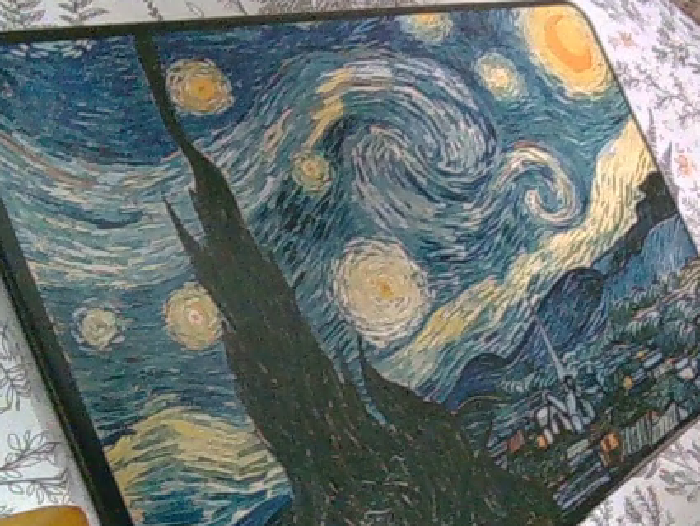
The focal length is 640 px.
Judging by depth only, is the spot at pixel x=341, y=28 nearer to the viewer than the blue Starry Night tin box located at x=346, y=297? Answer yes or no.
no
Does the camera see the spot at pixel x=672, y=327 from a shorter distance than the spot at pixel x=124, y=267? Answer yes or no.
no
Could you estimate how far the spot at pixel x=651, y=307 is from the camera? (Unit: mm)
235 millimetres
